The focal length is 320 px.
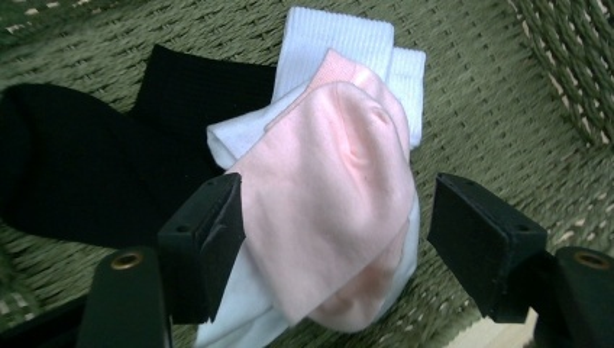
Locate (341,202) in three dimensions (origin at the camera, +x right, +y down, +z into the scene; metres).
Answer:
(0.015, 0.012, 0.136)

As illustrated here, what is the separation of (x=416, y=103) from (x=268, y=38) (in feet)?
0.359

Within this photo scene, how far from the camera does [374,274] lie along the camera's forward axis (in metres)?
0.142

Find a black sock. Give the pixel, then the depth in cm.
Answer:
(87,167), 16.8 cm

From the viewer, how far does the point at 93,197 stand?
170 mm

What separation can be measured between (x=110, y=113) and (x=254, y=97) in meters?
0.078

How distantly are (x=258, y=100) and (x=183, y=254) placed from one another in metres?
0.142

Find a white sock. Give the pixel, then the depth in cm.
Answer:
(341,36), 20.0 cm

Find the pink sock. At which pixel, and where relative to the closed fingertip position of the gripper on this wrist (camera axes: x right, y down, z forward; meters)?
[341, 202], offset (0.005, 0.005, 0.022)

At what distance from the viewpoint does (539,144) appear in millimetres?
242

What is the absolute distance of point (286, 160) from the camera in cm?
15.7

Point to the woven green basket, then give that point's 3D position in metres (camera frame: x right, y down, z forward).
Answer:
(491,109), at (0.140, -0.049, 0.237)

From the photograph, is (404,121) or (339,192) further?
(404,121)

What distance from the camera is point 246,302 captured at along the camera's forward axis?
0.159 m

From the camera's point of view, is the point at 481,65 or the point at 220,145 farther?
the point at 481,65

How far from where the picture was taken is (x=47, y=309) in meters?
0.169

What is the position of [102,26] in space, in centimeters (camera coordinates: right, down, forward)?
(-12.5, -9.0, 19.0)

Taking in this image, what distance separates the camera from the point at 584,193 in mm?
187

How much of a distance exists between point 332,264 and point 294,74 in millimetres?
117

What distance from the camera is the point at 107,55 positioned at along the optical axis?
0.617 feet

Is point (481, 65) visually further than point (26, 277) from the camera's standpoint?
Yes
